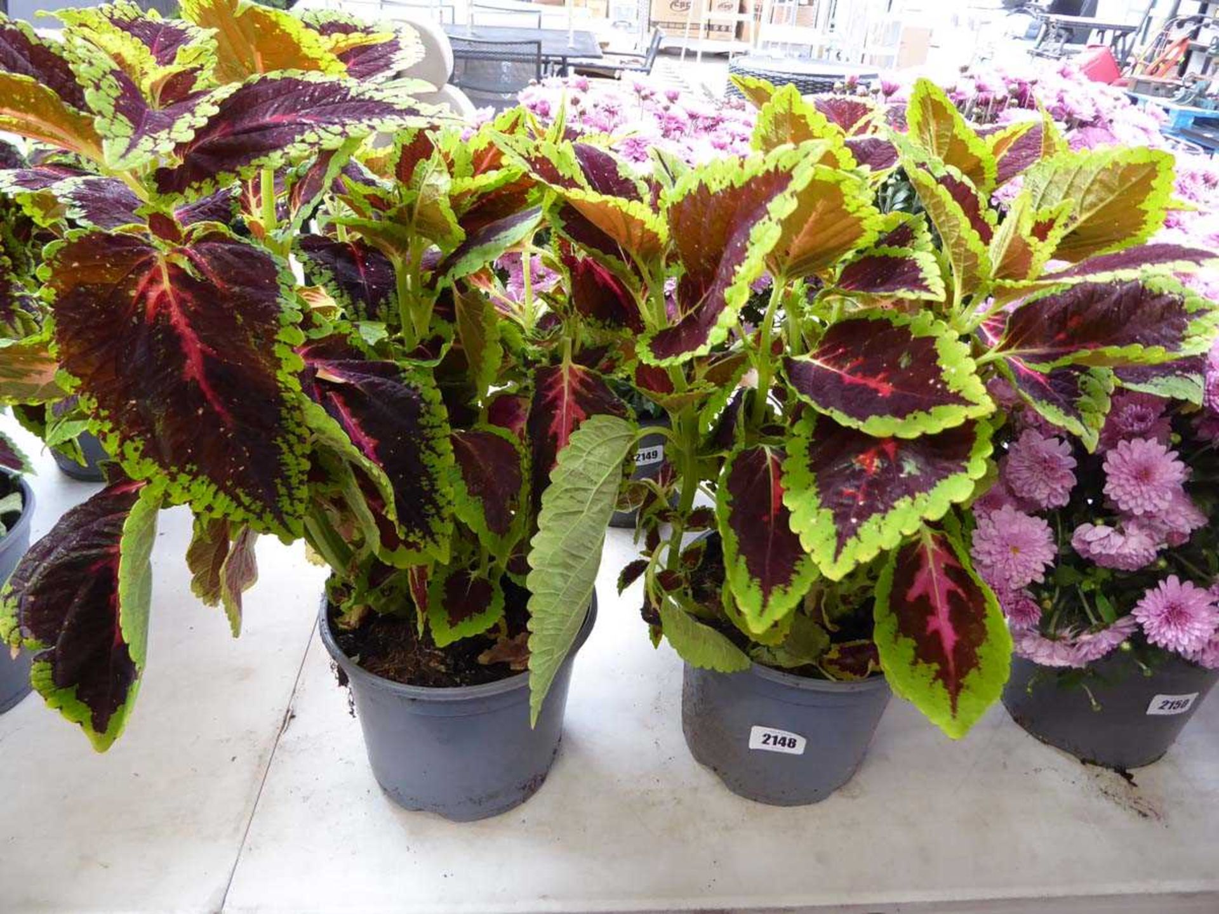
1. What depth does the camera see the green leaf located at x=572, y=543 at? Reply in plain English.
In camera coordinates, the green leaf located at x=572, y=543 has a depth of 0.653 m.
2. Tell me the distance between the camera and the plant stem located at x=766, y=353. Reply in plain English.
In camera coordinates, the plant stem located at x=766, y=353 has a depth of 0.693 m.
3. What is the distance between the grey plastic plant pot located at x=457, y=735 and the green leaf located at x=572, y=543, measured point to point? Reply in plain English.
A straight line from the grey plastic plant pot located at x=457, y=735 to the green leaf located at x=572, y=543 would be 0.228 m long.
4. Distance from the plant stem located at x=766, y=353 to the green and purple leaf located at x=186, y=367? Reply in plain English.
Going straight from the green and purple leaf located at x=186, y=367 to the plant stem located at x=766, y=353 covers 0.322 m.
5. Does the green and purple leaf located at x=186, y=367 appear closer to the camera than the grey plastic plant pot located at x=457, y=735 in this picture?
Yes.
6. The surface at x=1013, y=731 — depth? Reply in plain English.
The z-distance from the camera to the surface at x=1013, y=731 is 0.972 m.
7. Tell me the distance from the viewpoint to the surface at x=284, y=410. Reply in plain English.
From where the picture was taken, the surface at x=284, y=410 is about 0.571 m away.
